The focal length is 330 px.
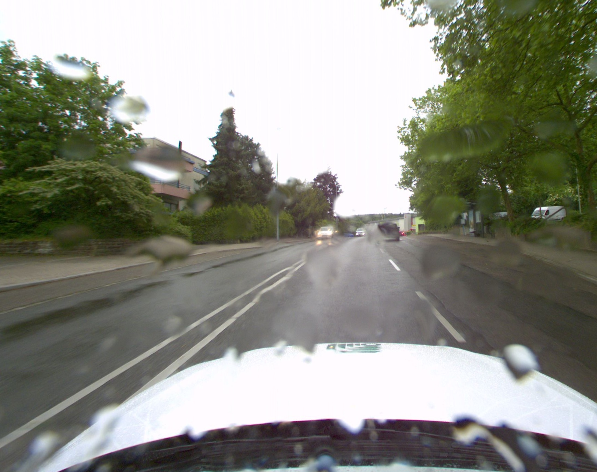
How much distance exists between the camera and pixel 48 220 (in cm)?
1748

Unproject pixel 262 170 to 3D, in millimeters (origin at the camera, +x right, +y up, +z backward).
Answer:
(-4157, 8124, -42256)

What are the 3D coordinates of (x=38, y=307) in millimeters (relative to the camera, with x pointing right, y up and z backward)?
(-4613, -1242, -6937)

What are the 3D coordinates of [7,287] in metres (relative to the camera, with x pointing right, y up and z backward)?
(-6.43, -1.10, -8.73)

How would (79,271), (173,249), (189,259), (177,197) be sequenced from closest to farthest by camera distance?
1. (79,271)
2. (189,259)
3. (173,249)
4. (177,197)

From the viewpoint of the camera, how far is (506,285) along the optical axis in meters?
7.18

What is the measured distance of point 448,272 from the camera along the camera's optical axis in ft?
30.1

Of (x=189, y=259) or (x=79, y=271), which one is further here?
(x=189, y=259)

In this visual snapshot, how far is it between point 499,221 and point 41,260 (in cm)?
2496

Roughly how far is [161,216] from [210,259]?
23.0 ft

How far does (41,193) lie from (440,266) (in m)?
18.3

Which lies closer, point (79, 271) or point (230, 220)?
point (79, 271)

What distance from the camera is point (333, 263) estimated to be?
37.9 ft

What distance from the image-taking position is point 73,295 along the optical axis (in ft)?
25.7

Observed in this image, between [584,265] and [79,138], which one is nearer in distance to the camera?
[584,265]

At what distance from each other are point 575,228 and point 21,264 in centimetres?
2054

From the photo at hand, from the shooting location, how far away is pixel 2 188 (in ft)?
54.4

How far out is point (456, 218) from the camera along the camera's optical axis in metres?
35.0

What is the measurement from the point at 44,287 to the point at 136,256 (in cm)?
635

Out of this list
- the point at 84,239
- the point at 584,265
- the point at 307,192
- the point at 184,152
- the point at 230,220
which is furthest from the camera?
the point at 307,192

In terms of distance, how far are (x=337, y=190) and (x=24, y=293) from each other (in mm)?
65117

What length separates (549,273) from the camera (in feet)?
27.4

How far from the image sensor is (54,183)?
54.8 ft
